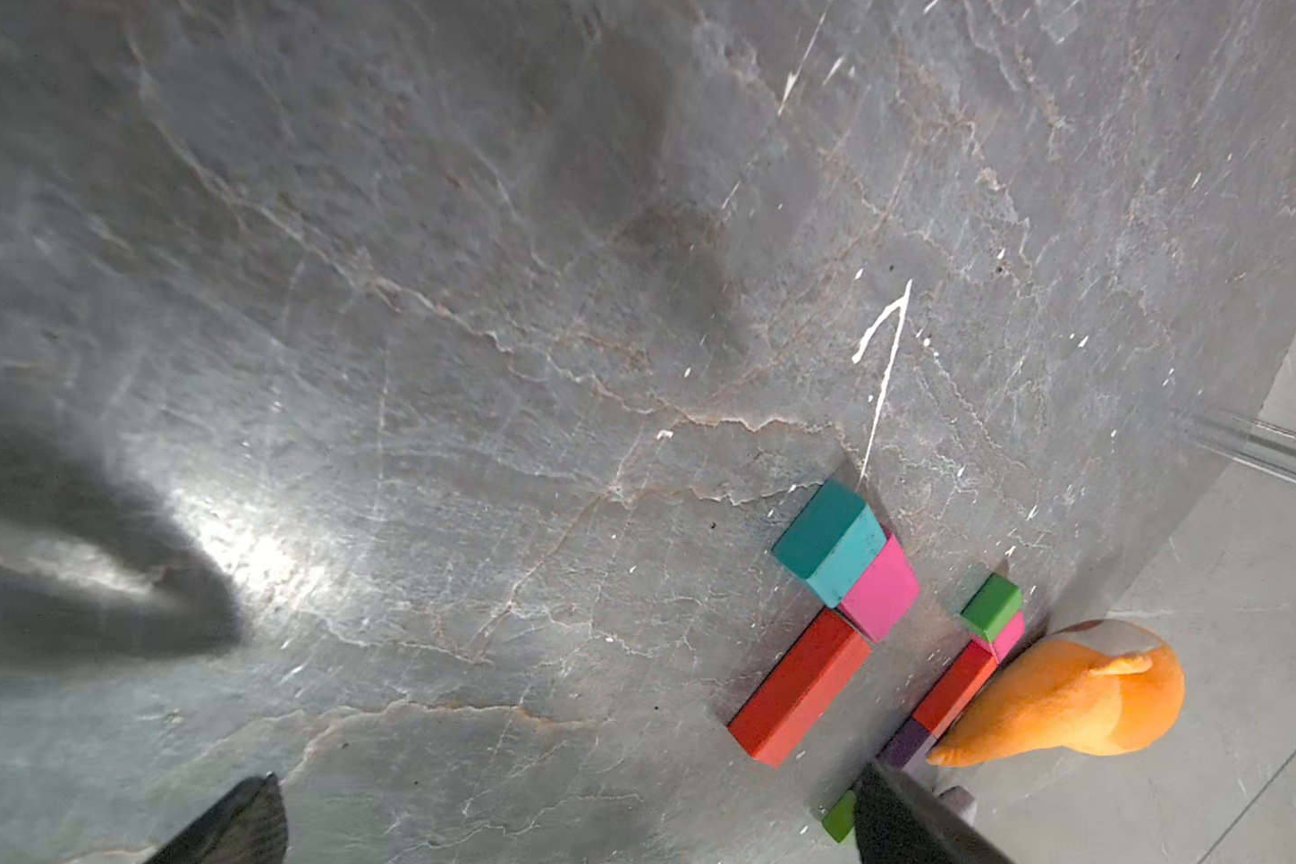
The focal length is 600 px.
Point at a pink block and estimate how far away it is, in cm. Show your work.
Pixel: (881, 597)
Edge pixels: (859, 627), (907, 562)
Apparent size = sqrt((907 - 859)^2 + (627 - 562)^2) = 81 px
True size ≈ 2.8 cm
Depth = focal length * true size / apparent size = 600 * 2.8 / 81 = 20.7 cm
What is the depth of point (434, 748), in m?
0.146
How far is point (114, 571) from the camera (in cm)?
8.8
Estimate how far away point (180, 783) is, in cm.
11.1
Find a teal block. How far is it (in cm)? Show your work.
Pixel: (827, 549)
Edge pixels: (802, 579), (864, 502)
Apparent size = sqrt((864 - 802)^2 + (579 - 502)^2) = 99 px
True size ≈ 2.8 cm
Depth = focal length * true size / apparent size = 600 * 2.8 / 99 = 17.0 cm
